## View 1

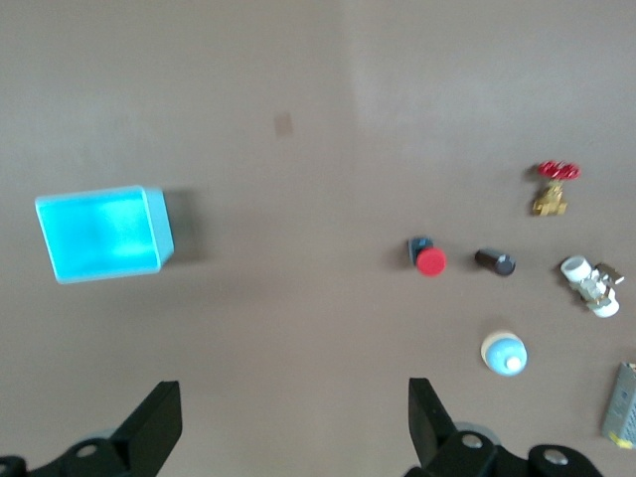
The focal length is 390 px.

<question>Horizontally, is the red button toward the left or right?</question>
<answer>Right</answer>
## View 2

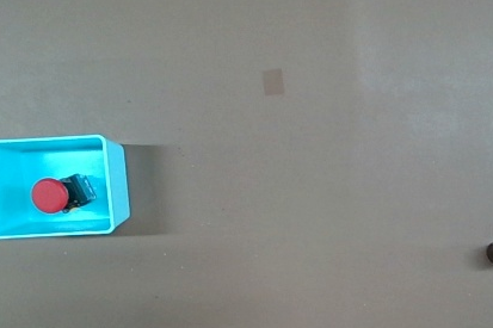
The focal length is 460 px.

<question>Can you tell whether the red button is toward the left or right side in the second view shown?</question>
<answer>Left</answer>
